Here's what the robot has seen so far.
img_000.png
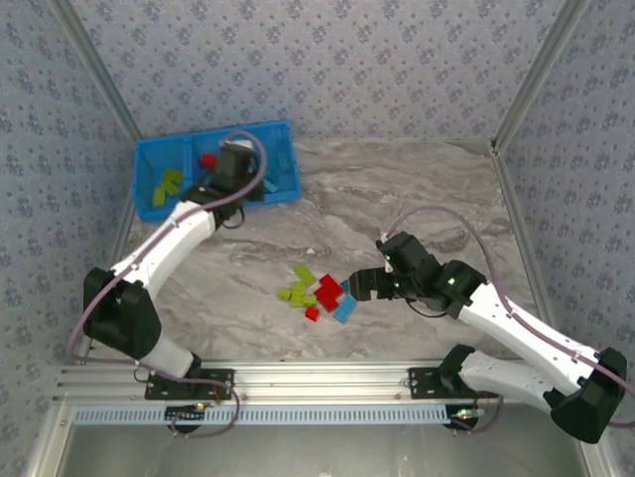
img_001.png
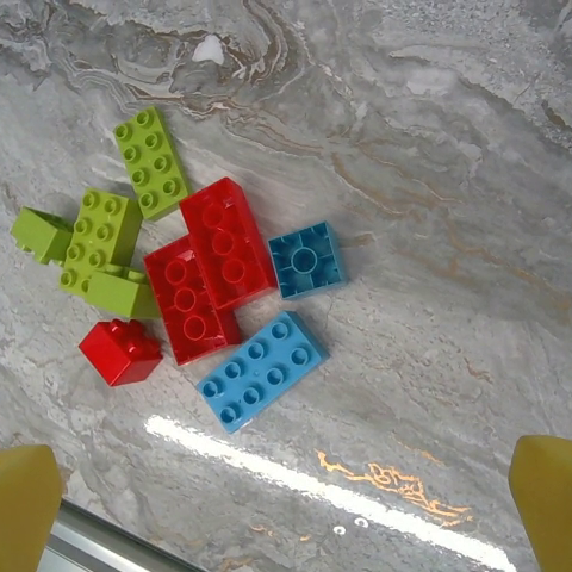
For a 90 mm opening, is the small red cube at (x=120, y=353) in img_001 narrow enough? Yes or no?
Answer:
Yes
